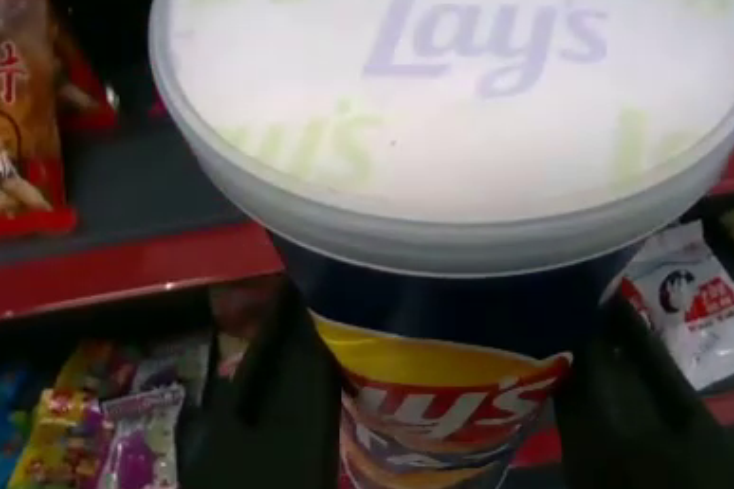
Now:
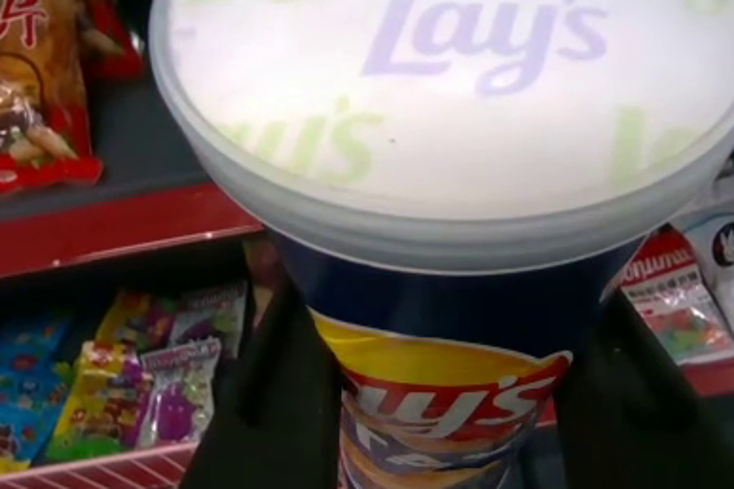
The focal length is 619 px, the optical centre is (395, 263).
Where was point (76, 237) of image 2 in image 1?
[48, 286]
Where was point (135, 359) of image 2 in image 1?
[96, 406]
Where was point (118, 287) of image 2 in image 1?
[79, 336]
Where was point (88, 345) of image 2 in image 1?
[47, 393]
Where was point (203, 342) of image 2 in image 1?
[167, 388]
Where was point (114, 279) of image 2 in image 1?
[76, 326]
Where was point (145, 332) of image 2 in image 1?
[106, 380]
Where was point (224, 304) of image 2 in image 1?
[188, 351]
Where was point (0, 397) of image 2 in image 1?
out of view
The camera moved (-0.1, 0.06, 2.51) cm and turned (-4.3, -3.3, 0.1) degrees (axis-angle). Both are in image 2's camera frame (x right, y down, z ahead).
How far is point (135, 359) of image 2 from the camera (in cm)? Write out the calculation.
In image 1: (96, 406)
Lens distortion: small
Corrected for the turn = (96, 406) rotated by (4.3, 3.3, -0.1) degrees = (143, 355)
Parallax in x = 143 − 135 = 8 px, too small to triangulate
Depth by eye ≈ 80.4 cm
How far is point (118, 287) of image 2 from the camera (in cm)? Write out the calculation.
In image 1: (79, 336)
Lens distortion: small
Corrected for the turn = (79, 336) rotated by (4.3, 3.3, -0.1) degrees = (124, 288)
Parallax in x = 124 − 118 = 6 px, too small to triangulate
Depth by eye ≈ 90.1 cm
